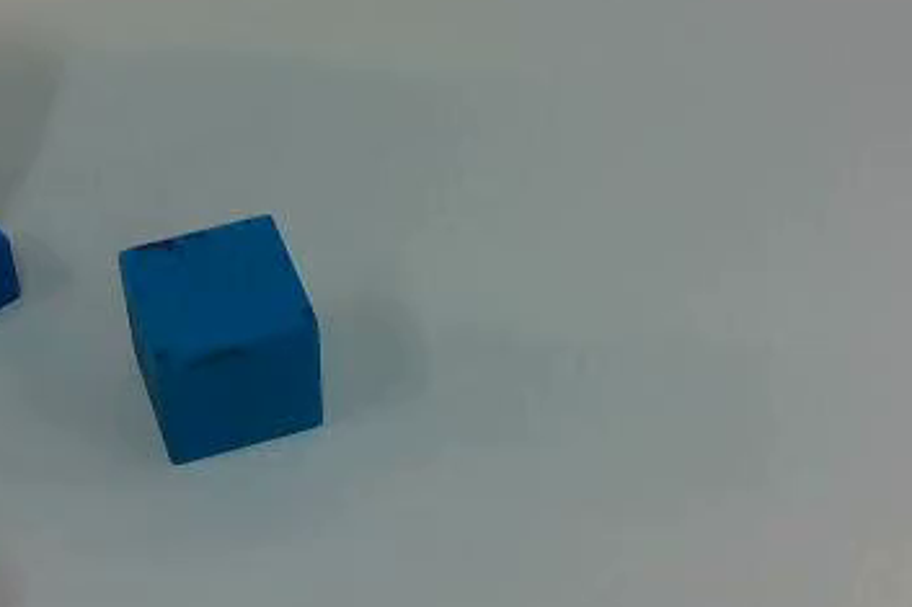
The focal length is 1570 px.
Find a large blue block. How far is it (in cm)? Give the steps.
Position in the image: (220, 337)
Edges: (198, 230), (254, 442)
Apparent size = sqrt((254 - 198)^2 + (442 - 230)^2) = 219 px
Actual size: about 6.8 cm
Distance = focal length * actual size / apparent size = 1570 * 6.8 / 219 = 48.7 cm
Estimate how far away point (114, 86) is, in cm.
60.8
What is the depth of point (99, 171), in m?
0.58
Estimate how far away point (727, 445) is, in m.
0.48
